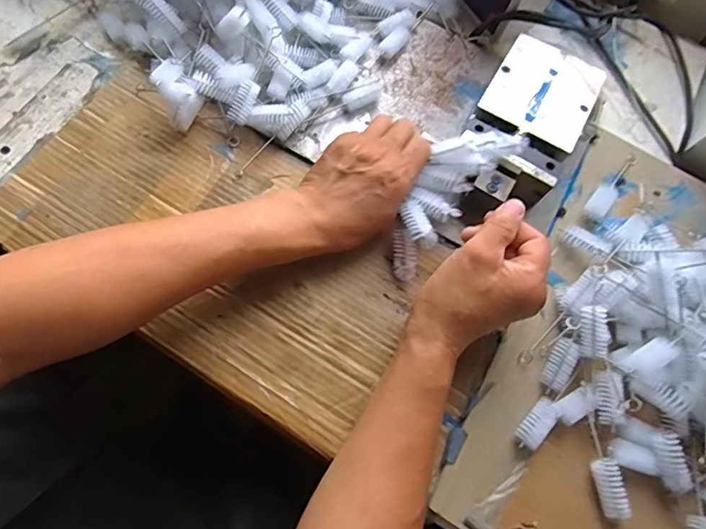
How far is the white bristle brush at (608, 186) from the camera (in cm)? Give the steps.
Edges: (632, 157), (588, 219)
Physical size across the line of sight: about 7.4 cm
Apparent size = sqrt((632 - 588)^2 + (219 - 157)^2) = 76 px
Focal length: about 510 px
Depth = focal length * physical size / apparent size = 510 * 7.4 / 76 = 49.7 cm
